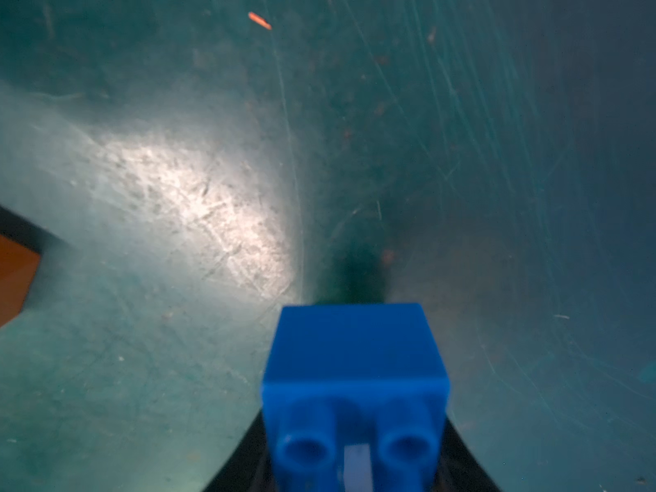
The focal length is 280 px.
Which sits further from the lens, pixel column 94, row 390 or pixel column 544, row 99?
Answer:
Pixel column 94, row 390
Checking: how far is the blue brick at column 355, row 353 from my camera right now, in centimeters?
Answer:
6.6 centimeters
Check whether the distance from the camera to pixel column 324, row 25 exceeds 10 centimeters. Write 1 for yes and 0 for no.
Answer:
0
